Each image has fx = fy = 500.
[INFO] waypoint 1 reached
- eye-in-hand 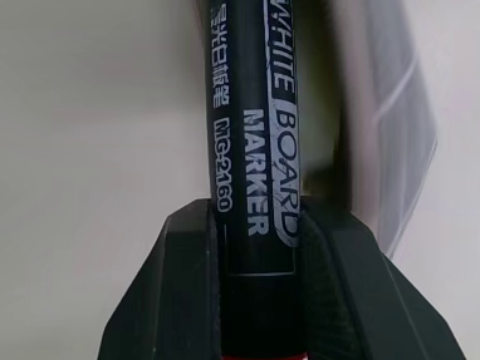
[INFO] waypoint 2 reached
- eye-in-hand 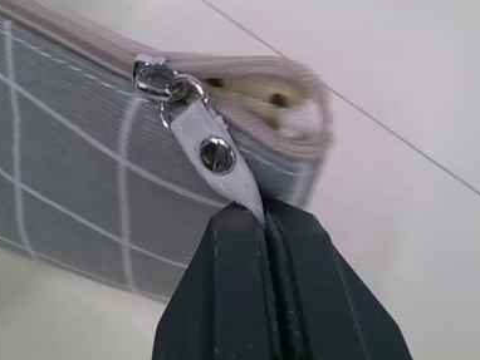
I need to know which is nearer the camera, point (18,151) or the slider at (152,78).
slider at (152,78)

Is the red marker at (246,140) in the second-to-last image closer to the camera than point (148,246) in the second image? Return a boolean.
True

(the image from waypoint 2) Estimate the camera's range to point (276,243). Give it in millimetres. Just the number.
80

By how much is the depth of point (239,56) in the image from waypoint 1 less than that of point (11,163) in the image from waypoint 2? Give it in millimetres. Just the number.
52

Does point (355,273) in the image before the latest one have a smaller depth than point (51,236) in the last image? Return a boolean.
True

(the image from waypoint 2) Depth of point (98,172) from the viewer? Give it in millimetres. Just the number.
125

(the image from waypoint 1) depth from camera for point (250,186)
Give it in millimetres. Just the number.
87

